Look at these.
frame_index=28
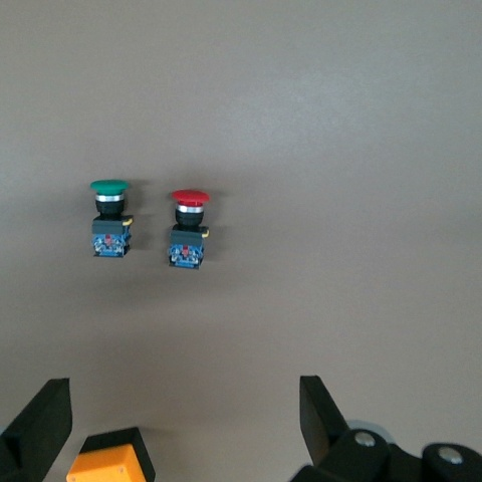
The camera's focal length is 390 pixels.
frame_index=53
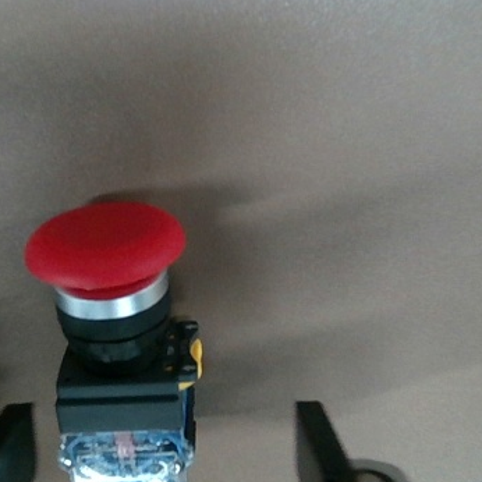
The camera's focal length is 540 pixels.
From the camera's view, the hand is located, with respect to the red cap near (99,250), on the right.
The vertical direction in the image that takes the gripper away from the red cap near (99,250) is down.
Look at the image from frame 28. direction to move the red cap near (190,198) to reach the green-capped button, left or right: left
